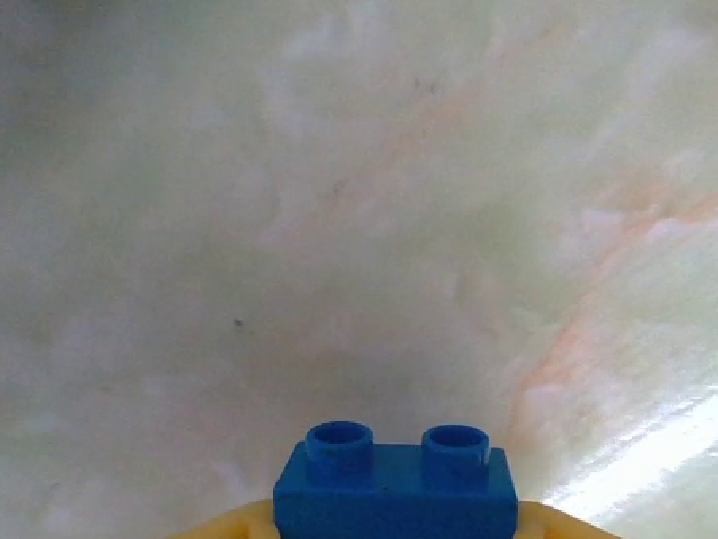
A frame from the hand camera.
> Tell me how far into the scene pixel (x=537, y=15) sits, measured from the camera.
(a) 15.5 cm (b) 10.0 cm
b
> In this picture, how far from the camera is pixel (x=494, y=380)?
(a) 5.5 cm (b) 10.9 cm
b
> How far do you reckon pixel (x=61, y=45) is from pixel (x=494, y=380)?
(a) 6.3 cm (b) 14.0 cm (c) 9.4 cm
c
